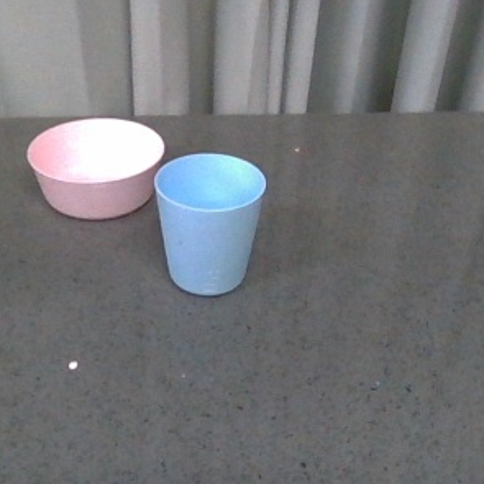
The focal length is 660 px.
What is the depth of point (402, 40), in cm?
73.5
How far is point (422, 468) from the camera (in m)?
0.355
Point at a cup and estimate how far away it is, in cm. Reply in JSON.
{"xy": [209, 194], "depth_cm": 49.7}
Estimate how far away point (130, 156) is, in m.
0.626
